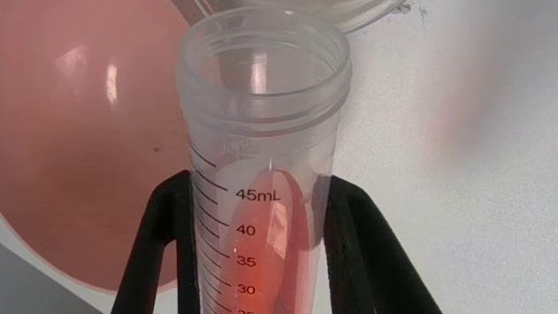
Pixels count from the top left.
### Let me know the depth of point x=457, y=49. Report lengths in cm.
23.6

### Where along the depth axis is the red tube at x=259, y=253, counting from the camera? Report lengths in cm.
11.7

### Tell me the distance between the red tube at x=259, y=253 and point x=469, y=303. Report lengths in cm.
18.3

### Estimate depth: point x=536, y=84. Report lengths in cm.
22.8

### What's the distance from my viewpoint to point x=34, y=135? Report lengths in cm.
28.3

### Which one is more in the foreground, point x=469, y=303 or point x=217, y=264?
point x=217, y=264

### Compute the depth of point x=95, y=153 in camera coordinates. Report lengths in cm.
29.7

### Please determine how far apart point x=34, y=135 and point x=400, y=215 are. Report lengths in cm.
18.5

